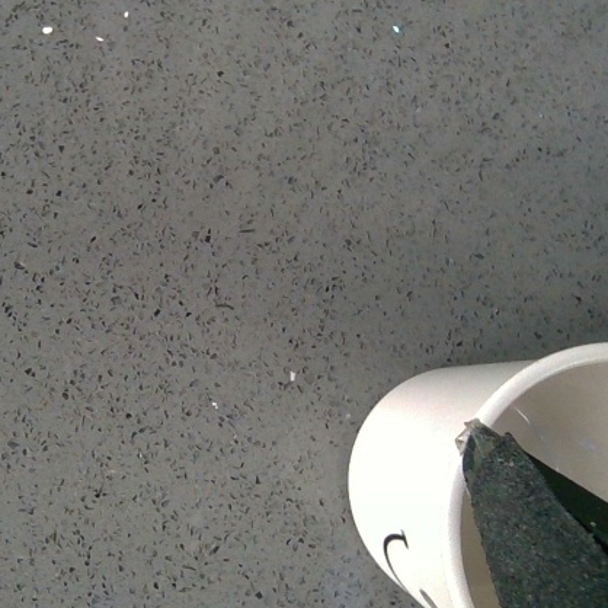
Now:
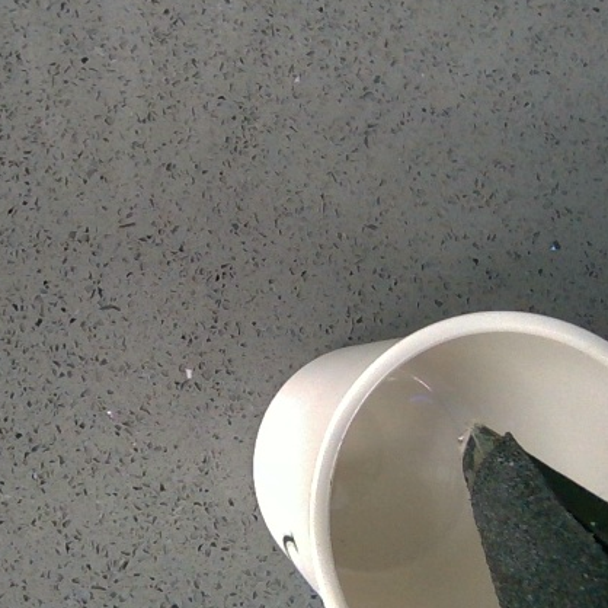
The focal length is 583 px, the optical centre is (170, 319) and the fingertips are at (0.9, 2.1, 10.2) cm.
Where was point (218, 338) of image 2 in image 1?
[323, 345]
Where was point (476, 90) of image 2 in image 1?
[593, 135]
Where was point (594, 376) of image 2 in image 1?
out of view
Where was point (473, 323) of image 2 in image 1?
[604, 351]
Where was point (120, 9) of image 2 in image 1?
[257, 29]
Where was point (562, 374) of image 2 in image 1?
out of view
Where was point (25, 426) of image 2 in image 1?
[135, 408]
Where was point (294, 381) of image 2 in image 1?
[395, 395]
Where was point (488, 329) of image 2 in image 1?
out of view
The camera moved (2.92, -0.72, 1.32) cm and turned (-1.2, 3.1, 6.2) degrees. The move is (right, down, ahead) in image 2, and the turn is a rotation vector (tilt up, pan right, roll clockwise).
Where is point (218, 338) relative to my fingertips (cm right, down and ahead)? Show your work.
Match in image 1: (323, 345)
Lens distortion: small
Without the rotation = (323, 345) rotated by (1.2, -3.1, -6.2) degrees = (291, 318)
Disparity in x = 291 - 218 = 73 px
Pixels from centre = 291 - 170 = 121 px
Depth = (focal length * move right - pixels from centre * move ahead) / disparity = (583 * 2.92 - 121 * 1.32) / 73 = (1702.36 - 159.72) / 73 = 1542.64 / 73 = 21.1 cm
Right of the camera = (x - centre x) * depth / focal length = (218 - 170) * 21.1 / 583 = 1.7 cm
Down from the camera = (y - centre y) * depth / focal length = (338 - 319) * 21.1 / 583 = 0.7 cm
Offset = (right, down, depth) - fingertips = (1.7, 0.7, 21.1) - (0.9, 2.1, 10.2) = (0.8, -1.4, 10.9) cm
If I closed now, would that point be between the fingertips? no
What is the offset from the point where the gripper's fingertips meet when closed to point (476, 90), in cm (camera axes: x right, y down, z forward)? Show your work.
Match in image 1: (593, 135)
Lens distortion: small
Without the rotation = (593, 135) rotated by (1.2, -3.1, -6.2) degrees = (528, 87)
Disparity in x = 528 - 476 = 52 px
Pixels from centre = 528 - 170 = 358 px
Depth = (focal length * move right - pixels from centre * move ahead) / disparity = (583 * 2.92 - 358 * 1.32) / 52 = (1702.36 - 472.56) / 52 = 1229.8 / 52 = 23.6 cm
Right of the camera ≈ 12.5 cm
Down from the camera ≈ -9.4 cm
Offset = (right, down, depth) - fingertips = (12.5, -9.4, 23.6) - (0.9, 2.1, 10.2) = (11.6, -11.5, 13.4) cm
If I closed now, would that point be between the fingertips? no
